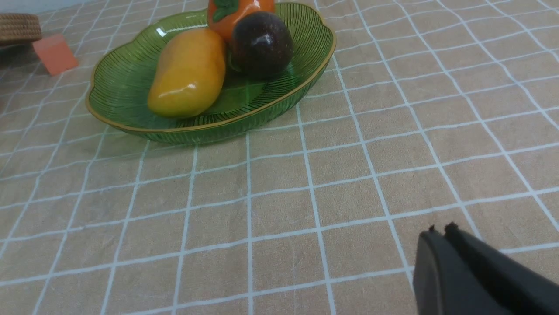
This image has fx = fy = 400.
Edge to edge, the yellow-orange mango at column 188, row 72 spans 6.5cm.
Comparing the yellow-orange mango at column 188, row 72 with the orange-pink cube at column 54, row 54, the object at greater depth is the orange-pink cube.
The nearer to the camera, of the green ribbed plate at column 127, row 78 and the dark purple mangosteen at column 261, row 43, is the dark purple mangosteen.
